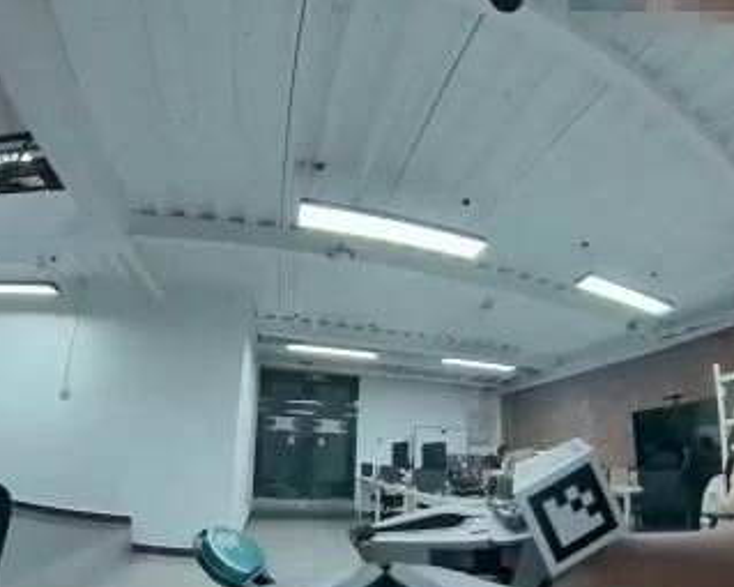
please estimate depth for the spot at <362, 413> It's 175.3 inches away.
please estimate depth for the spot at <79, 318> It's 131.3 inches away.
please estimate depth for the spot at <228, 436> It's 127.0 inches away.
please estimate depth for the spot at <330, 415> It's 186.8 inches away.
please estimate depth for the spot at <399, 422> It's 176.8 inches away.
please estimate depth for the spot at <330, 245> It's 114.5 inches away.
